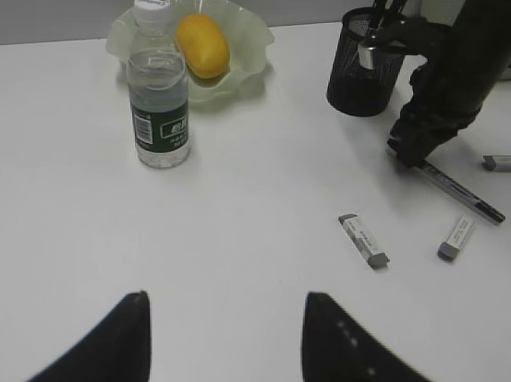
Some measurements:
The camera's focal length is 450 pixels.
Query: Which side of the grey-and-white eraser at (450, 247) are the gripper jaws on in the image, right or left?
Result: left
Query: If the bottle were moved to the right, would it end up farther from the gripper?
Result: No
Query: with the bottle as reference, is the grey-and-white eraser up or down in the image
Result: down
